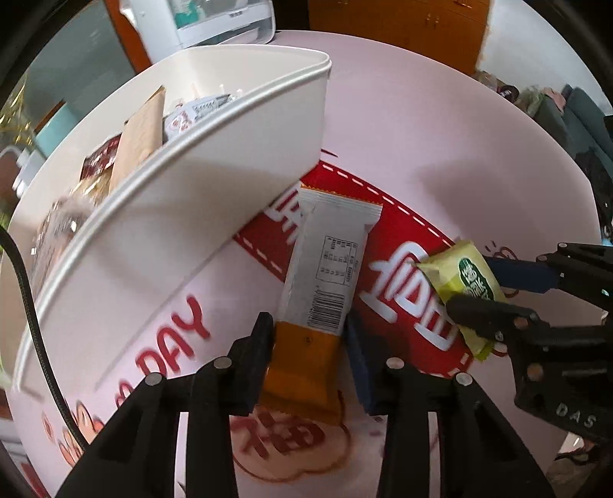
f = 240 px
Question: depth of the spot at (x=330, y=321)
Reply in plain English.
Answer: Roughly 112 millimeters.

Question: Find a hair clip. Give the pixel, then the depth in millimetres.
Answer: I'd need a view that shows the hair clip, and this one doesn't.

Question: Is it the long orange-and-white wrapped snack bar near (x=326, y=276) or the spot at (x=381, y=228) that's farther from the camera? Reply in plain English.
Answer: The farther one is the spot at (x=381, y=228).

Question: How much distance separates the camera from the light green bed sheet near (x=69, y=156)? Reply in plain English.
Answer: The camera can't see the light green bed sheet from here.

